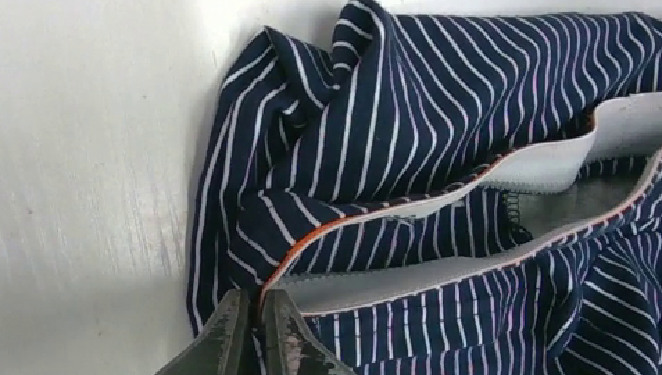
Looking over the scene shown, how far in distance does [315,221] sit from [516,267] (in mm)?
89

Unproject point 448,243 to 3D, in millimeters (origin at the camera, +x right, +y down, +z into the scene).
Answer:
(37, 18, 195)

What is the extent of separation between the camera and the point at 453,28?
0.651 feet

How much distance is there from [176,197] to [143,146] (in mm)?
16

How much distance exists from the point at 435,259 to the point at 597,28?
10.7 centimetres

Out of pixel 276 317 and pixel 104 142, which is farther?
pixel 104 142

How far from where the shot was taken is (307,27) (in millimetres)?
180

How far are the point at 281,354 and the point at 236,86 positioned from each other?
0.280 ft

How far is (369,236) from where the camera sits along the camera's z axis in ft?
0.571

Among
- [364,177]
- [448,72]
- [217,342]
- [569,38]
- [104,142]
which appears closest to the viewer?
[217,342]

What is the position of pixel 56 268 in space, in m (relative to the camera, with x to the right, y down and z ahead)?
(-0.067, 0.020, 0.138)

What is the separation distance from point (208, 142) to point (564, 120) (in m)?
0.129

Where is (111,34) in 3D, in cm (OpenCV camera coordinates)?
(-5.5, -3.9, 14.9)

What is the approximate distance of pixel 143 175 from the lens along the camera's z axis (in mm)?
151

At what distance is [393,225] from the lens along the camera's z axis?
17.8 centimetres

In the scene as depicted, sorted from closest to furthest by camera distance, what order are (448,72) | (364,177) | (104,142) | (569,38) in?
(104,142)
(364,177)
(448,72)
(569,38)

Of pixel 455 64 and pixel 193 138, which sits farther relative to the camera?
pixel 455 64

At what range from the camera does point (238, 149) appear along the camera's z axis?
6.20 inches

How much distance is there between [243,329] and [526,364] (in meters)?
0.139

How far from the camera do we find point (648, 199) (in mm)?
238

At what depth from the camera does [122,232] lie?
0.485 feet

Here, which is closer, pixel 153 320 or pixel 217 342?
pixel 217 342

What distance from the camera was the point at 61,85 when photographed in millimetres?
141
